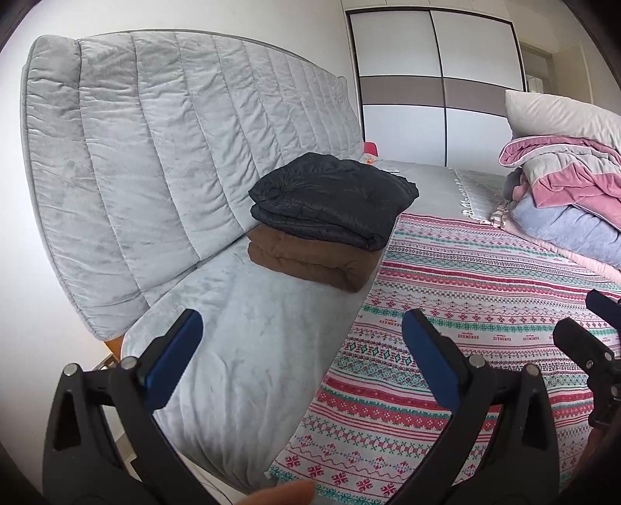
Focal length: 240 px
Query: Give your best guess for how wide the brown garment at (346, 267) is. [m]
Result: Around 0.082 metres.
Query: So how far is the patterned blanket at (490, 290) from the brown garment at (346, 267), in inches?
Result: Around 13.0 inches.
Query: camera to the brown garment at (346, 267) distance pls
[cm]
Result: Around 42.5 centimetres.
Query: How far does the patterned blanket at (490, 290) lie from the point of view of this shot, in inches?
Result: Around 15.3 inches.
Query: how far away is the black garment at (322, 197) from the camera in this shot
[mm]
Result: Around 447 millimetres.
